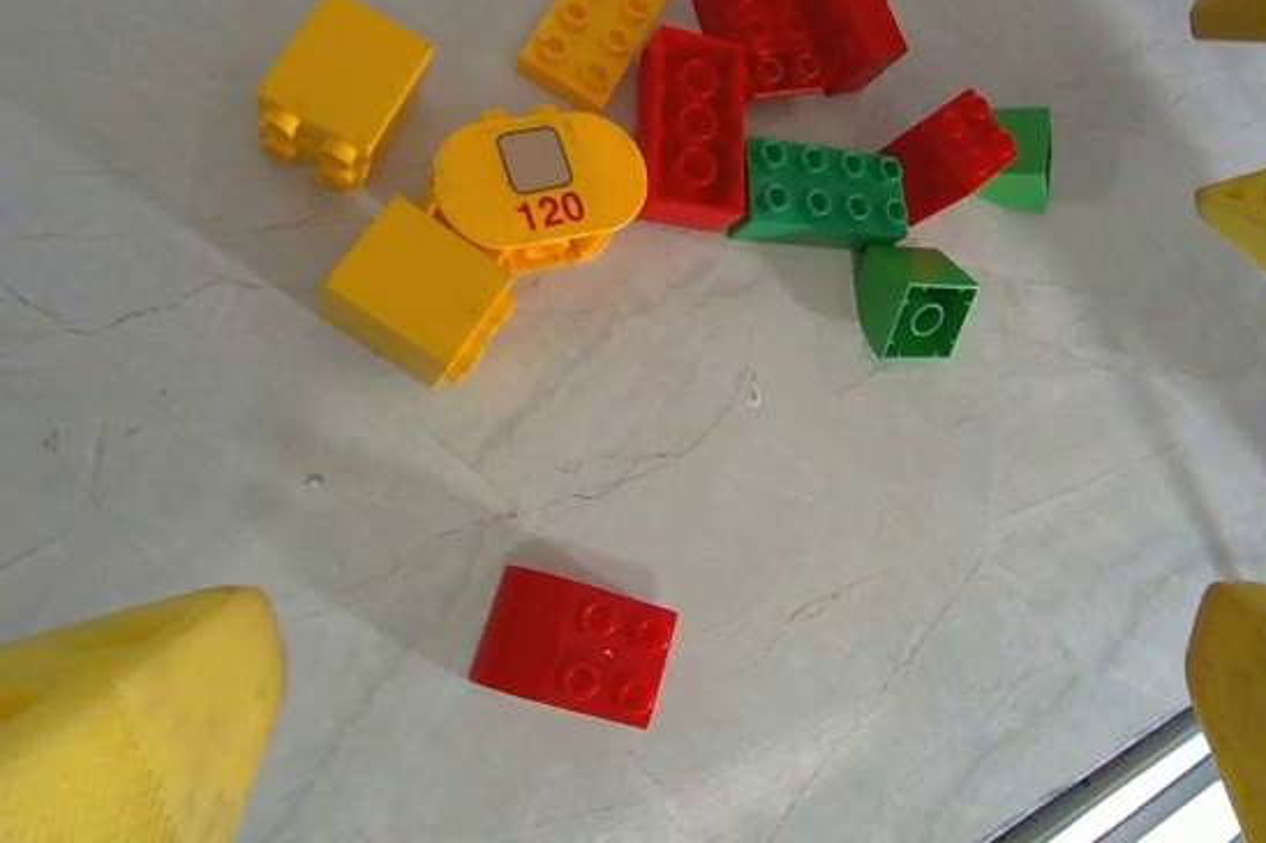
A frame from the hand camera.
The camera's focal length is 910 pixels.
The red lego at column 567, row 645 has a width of 0.031 m.
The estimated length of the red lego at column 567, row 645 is 0.049 m.
